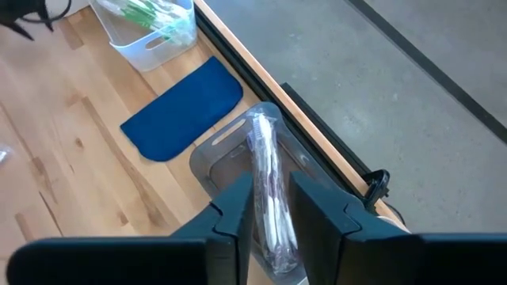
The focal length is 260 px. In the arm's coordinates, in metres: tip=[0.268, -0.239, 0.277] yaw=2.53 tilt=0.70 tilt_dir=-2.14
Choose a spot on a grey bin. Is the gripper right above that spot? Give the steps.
Grey bin: at (225, 162)
Spot straight below the gripper: (266, 215)
Gap right in the image ≈ -0.060 m
Gap up in the image ≈ 0.079 m
Image right, in the arm's axes = (cos(yaw), sin(yaw)) = (cos(2.53), sin(2.53)) = (-0.819, 0.574)
Image up, in the arm's axes = (-sin(yaw), cos(yaw)) = (-0.574, -0.819)
Move = gap right × image right + gap up × image up = -0.060 × (-0.819, 0.574) + 0.079 × (-0.574, -0.819) = (0.004, -0.099) m
Target = tip + move = (0.268, -0.239) + (0.004, -0.099) = (0.272, -0.338) m
Length of the move = √(0.004² + (-0.099)²) = 0.099 m
Lined up (within 0.02 m)? 0.099 ≥ 0.02, so no
